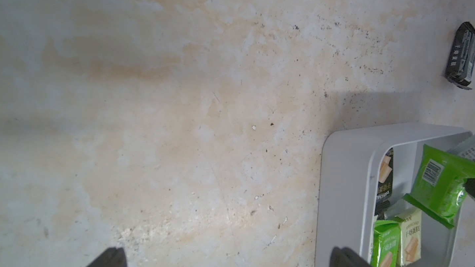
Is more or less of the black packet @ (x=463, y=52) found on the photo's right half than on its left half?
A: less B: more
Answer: B
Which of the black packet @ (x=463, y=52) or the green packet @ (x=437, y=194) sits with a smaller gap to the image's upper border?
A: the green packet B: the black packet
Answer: B
